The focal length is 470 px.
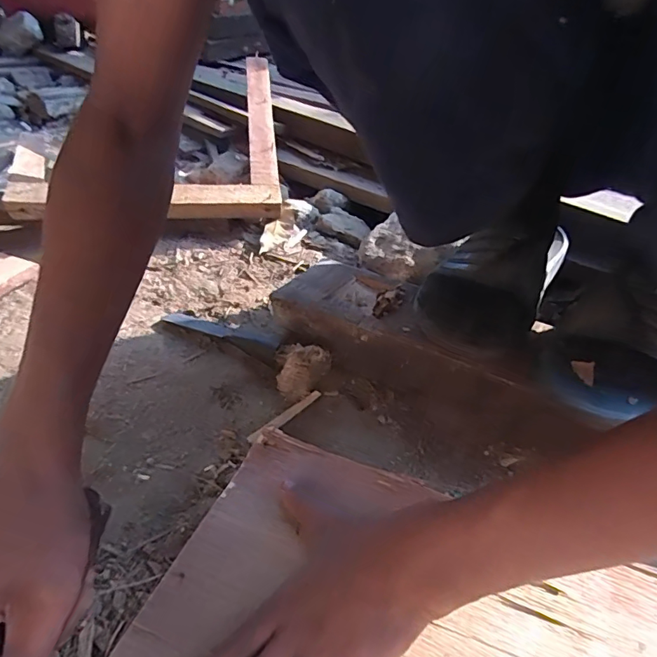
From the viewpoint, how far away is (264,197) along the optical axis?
673 mm

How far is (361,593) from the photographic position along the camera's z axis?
0.270 m

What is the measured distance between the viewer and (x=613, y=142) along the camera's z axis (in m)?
0.440

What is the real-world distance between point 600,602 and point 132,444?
368 mm

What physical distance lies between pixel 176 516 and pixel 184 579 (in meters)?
0.056

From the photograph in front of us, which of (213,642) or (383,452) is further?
(383,452)

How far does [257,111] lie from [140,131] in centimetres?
53.7

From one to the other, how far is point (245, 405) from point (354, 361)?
0.374 feet

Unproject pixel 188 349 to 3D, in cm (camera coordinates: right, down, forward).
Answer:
(-15.1, 2.3, 50.2)

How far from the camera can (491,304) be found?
0.408m

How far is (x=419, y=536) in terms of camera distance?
0.268m

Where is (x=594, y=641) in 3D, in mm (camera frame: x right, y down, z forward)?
(158, 187, 278)

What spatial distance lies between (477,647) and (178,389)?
327 mm

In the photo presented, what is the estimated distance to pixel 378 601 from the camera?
0.261 metres

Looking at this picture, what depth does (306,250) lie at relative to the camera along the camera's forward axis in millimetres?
671

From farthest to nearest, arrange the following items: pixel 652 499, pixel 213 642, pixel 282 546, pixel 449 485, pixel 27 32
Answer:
pixel 27 32
pixel 449 485
pixel 282 546
pixel 213 642
pixel 652 499

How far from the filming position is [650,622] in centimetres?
28.5

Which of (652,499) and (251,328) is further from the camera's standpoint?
(251,328)

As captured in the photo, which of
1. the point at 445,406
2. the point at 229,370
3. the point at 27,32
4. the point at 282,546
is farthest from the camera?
the point at 27,32

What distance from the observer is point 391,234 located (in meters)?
0.608

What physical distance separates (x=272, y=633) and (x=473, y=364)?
0.248 meters

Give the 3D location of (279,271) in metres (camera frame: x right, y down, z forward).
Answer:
(-0.065, -0.076, 0.621)

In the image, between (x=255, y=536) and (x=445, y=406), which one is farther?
(x=445, y=406)
